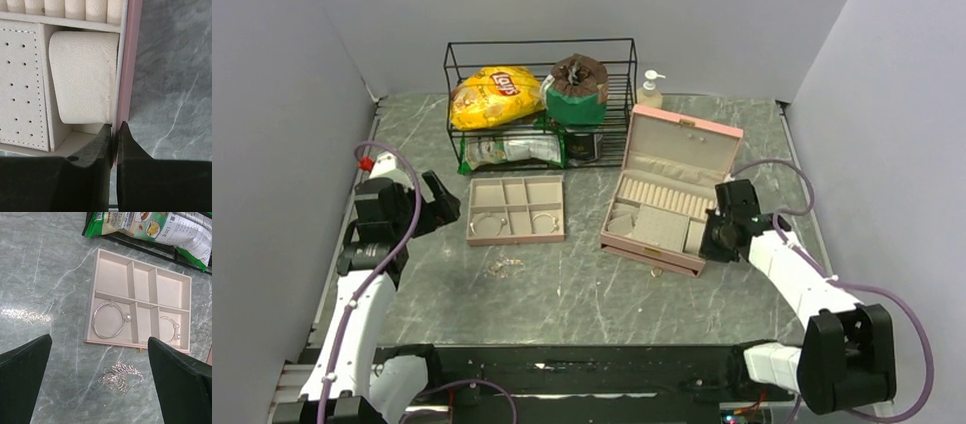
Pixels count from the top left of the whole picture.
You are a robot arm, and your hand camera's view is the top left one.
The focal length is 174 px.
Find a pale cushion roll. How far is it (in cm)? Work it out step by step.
Pixel: (85, 75)
Edges: (83, 32), (83, 123)
Size in pixels = 123 - 32 = 91 px
Physical size ~ 7.1 cm
Distance = focal length * physical size / size in pixels = 174 * 7.1 / 91 = 13.6 cm
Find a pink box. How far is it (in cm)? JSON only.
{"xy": [125, 66], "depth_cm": 11.2}
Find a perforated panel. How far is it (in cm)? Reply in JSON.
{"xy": [8, 84], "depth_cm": 14.1}
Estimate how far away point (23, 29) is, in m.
0.125
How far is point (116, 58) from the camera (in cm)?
12.2
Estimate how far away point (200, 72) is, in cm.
17.4
